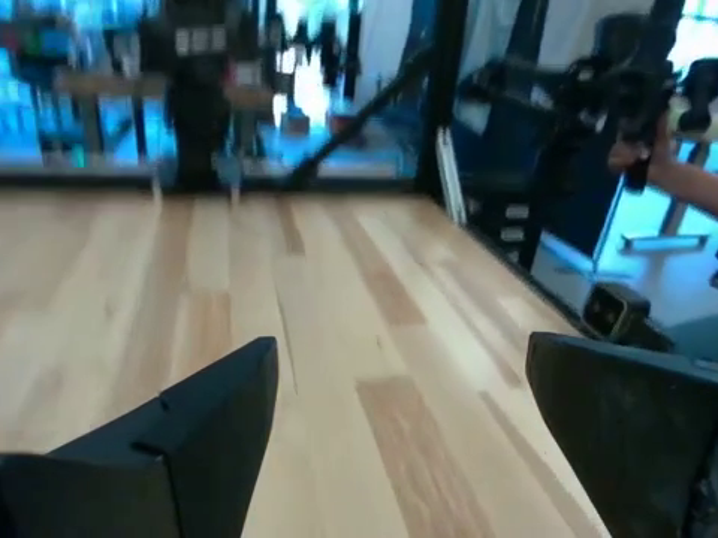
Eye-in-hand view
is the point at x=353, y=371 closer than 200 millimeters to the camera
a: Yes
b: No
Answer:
b
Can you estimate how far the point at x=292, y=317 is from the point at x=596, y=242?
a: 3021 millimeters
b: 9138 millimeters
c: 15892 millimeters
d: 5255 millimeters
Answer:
a
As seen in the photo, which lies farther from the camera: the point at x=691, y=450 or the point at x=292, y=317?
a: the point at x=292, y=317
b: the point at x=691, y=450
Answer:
a
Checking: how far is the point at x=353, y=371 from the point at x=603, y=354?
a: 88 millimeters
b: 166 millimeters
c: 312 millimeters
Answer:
c
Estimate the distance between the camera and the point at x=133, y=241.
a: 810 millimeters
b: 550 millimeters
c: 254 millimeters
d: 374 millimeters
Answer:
b
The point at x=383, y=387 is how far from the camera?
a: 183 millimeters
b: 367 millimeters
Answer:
b
